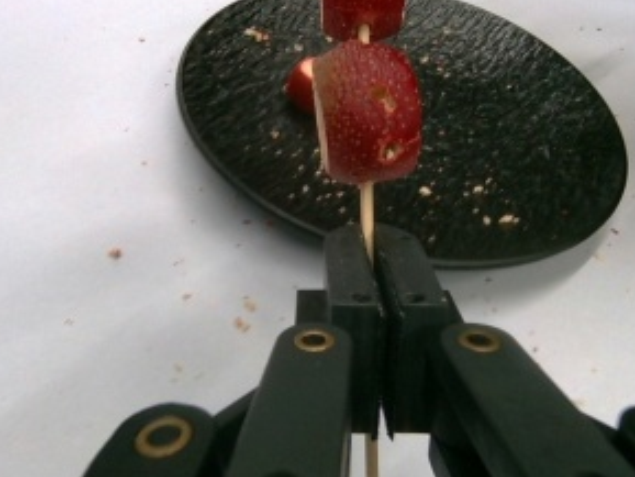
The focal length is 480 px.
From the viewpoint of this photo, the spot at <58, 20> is 26 centimetres away.
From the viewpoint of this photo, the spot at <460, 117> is 24 centimetres away.
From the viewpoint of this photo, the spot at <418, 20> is 28 centimetres away.
